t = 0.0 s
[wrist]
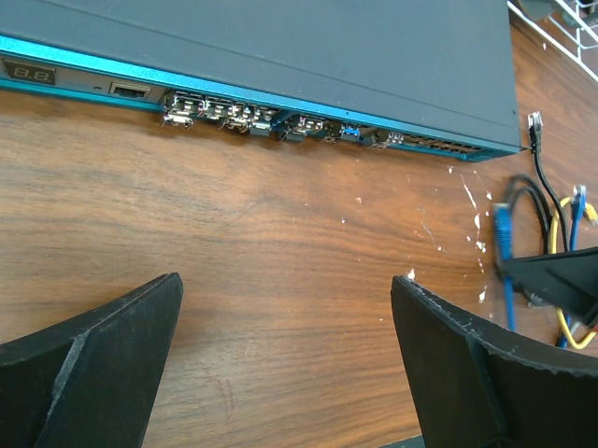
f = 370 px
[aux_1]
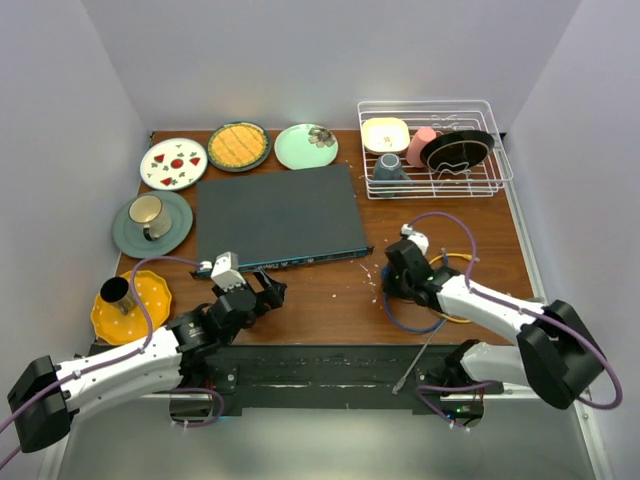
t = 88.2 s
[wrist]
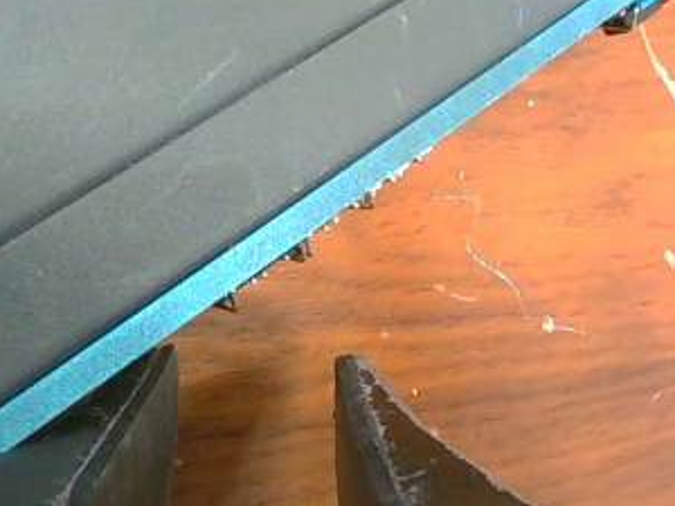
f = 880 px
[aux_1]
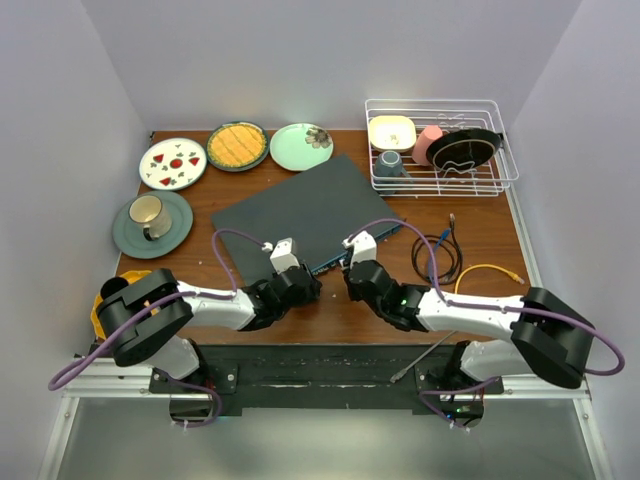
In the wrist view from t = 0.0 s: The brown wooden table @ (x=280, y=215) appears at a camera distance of 8.7 inches.
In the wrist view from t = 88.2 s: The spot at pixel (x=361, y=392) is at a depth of 4.8 inches.
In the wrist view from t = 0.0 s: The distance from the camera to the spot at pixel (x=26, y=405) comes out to 2.6 inches.
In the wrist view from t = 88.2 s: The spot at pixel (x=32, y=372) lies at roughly 3.8 inches from the camera.
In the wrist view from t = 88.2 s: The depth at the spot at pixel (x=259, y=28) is 4.3 inches.
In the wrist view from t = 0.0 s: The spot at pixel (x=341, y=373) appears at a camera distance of 9.4 inches.
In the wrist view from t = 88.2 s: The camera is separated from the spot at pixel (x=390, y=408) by 4.6 inches.
